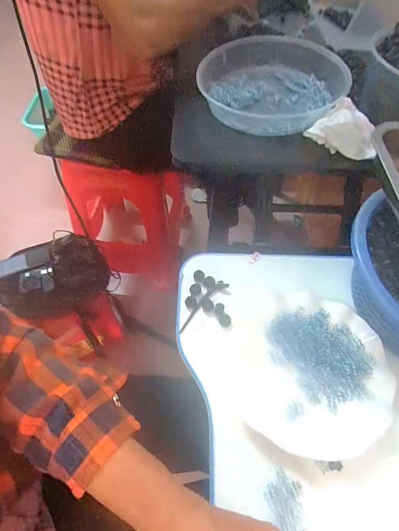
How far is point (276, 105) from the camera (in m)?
0.509
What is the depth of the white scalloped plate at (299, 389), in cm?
38.2
